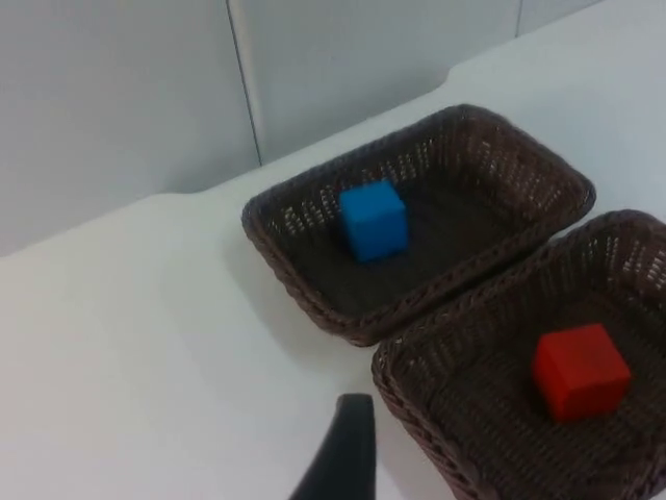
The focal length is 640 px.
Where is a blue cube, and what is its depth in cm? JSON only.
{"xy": [373, 208], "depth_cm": 58.4}
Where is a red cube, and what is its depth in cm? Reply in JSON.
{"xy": [581, 375], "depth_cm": 46.5}
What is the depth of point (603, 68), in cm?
83.5
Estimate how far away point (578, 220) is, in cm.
56.7
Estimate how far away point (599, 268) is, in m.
0.574
